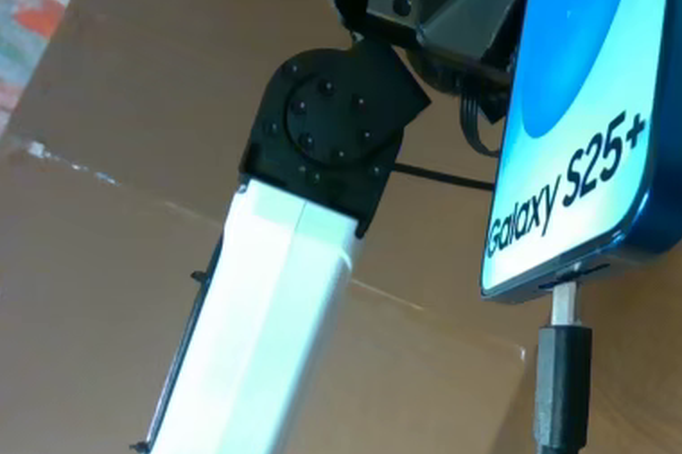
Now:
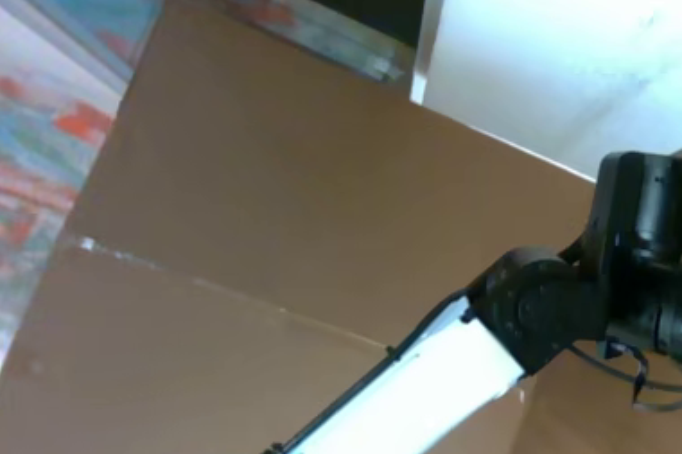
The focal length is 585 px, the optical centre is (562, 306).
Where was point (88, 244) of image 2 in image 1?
[37, 150]
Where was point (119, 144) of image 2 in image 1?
[71, 31]
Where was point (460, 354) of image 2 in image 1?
moved
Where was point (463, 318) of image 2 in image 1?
moved
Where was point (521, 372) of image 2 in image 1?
moved
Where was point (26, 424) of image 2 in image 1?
out of view
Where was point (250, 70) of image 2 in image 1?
out of view
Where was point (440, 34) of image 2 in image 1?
out of view
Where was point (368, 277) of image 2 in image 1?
hidden
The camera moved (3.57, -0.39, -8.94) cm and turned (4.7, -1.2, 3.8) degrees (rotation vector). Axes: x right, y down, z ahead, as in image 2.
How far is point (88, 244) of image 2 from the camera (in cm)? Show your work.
Same point in image 1: (37, 150)
Lens distortion: small
Corrected for the turn = (37, 150) rotated by (-4.7, 1.2, -3.8) degrees = (59, 236)
Shift in x = 59 - 88 = -29 px
Pixels from centre = 59 - 562 = -503 px
Depth = (focal length * move right - pixels from centre * move ahead) / shift = (585 * 3.57 - (-503) * (-8.94)) / (-29) = (2088.45 - 4496.82) / (-29) = -2408.37 / (-29) = 83.0 cm
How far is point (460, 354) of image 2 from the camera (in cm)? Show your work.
Same point in image 1: it moved, so can't triangulate
Estimated depth ~ 34.8 cm
